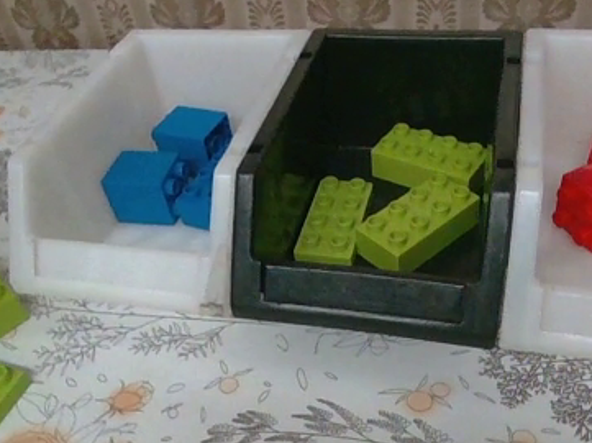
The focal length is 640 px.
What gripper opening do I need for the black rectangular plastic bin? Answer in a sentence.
The estimated width of the black rectangular plastic bin is 0.118 m.

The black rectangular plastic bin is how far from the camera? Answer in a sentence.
The distance from the camera to the black rectangular plastic bin comes out to 0.386 m.

